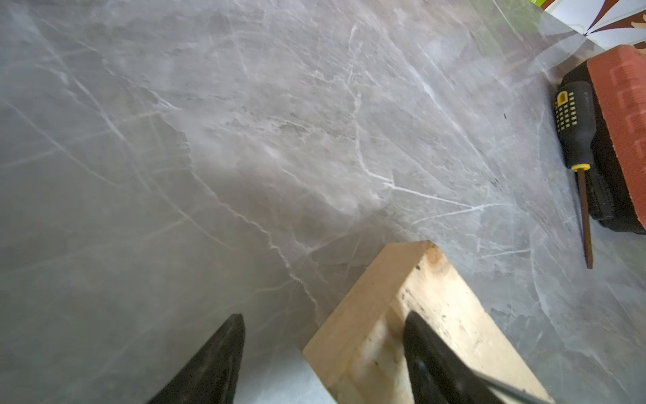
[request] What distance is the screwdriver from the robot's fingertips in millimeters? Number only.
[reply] 351
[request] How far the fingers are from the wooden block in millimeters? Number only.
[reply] 15
